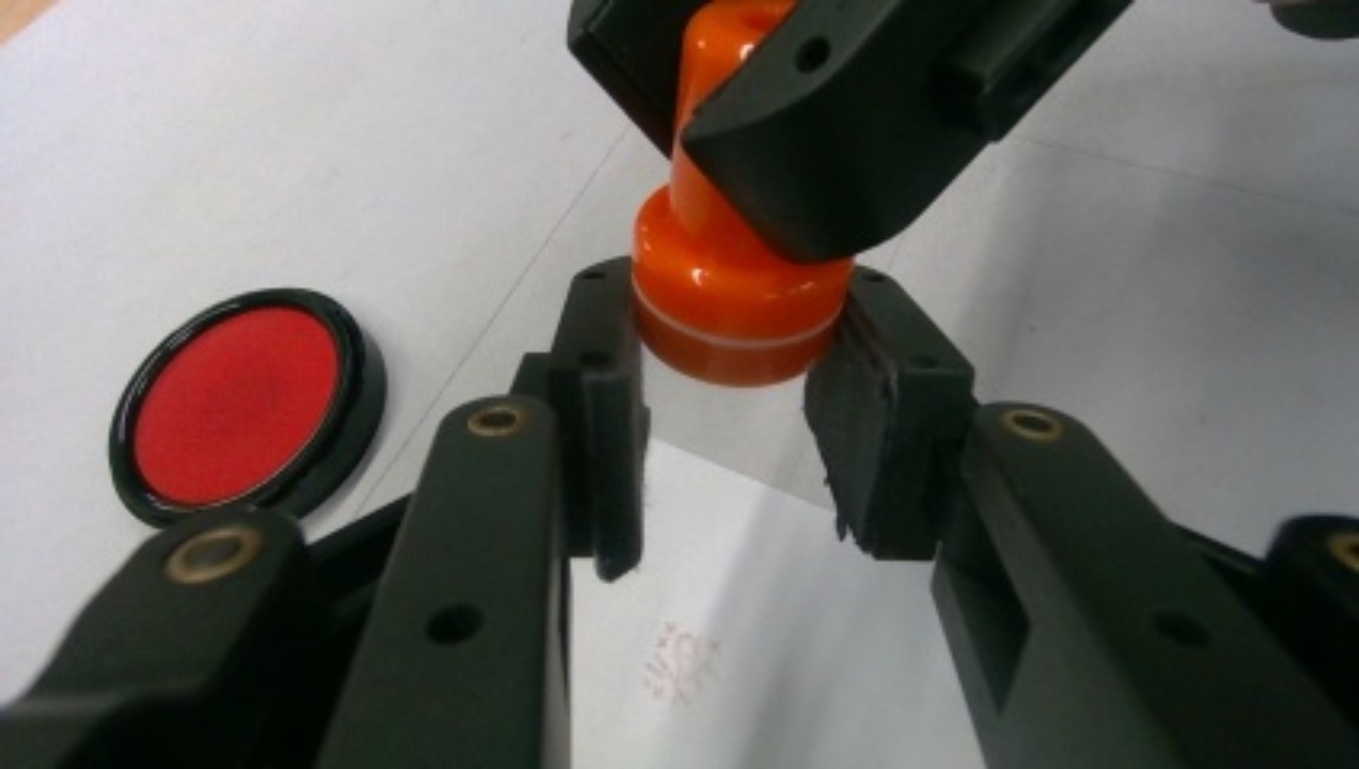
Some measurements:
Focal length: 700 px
Would the orange cap at (738,309) take up less of the picture if it were relocated to the faint red imprint's position?
yes

Would the orange cap at (738,309) need a longer hook than the faint red imprint to pull it in to the camera?
no

